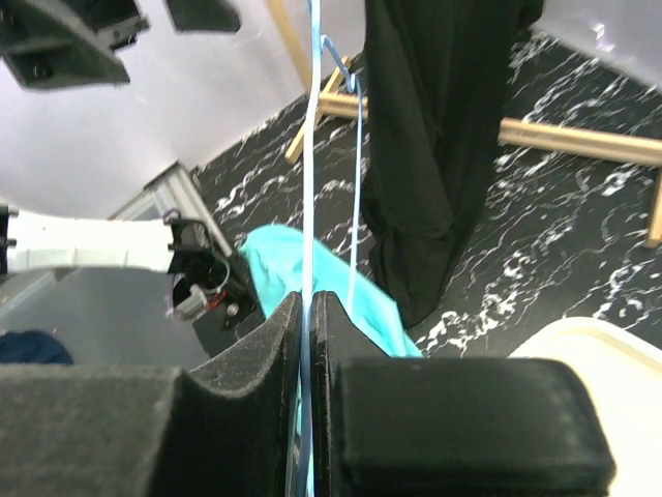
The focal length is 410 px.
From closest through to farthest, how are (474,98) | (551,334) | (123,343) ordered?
(551,334) < (474,98) < (123,343)

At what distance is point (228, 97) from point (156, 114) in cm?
14.6

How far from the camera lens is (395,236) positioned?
2.053 feet

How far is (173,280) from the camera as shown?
0.750m

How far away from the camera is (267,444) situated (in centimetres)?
7.5

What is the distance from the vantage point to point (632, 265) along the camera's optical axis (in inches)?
21.11

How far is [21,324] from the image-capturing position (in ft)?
2.707

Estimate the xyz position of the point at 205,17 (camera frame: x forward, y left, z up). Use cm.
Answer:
(28.9, 9.1, 16.8)

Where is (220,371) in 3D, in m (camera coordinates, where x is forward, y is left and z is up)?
(0.077, 0.021, -0.023)

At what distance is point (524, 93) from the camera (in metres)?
0.710

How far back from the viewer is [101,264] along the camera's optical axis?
554 mm

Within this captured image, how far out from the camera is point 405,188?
41.3 centimetres

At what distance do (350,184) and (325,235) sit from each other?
0.107 m

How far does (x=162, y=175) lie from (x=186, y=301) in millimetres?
330

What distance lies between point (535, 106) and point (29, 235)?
0.782 meters

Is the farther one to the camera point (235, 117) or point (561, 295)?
point (235, 117)

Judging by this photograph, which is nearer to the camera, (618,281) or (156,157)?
(618,281)
